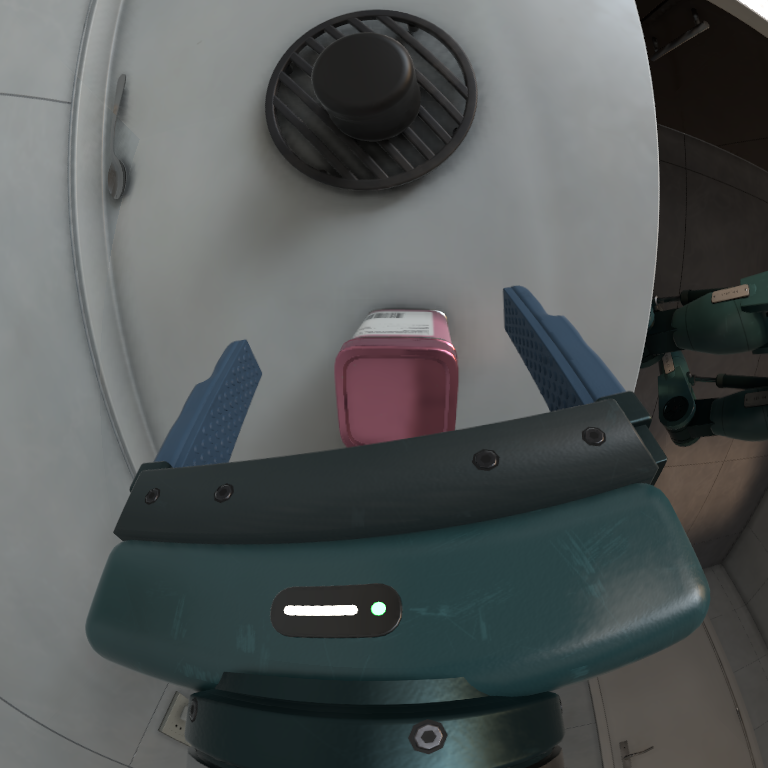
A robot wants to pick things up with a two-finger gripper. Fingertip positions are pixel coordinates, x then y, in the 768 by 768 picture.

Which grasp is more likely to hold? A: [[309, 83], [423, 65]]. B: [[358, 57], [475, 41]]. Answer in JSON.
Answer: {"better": "A", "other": "finger_hits_object"}

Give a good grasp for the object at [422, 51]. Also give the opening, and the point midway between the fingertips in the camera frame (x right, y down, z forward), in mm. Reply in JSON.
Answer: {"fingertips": [[307, 85], [425, 66]], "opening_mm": 87, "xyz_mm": [-13, -223, 192]}

